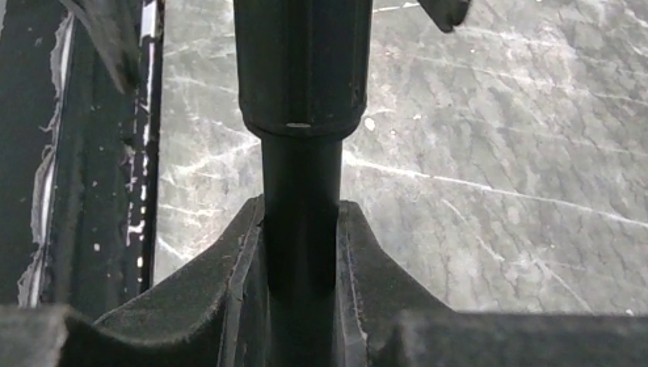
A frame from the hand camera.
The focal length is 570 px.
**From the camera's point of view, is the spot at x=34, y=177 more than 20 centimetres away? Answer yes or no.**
yes

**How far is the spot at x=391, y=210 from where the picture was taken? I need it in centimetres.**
About 32.6 centimetres.

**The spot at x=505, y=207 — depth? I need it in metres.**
About 0.318 metres from the camera.

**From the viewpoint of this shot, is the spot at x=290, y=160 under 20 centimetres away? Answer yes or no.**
yes

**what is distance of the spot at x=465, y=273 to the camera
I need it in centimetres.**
The spot at x=465, y=273 sits about 30.9 centimetres away.

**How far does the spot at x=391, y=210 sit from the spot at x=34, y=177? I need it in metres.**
Roughly 0.225 metres in a straight line.

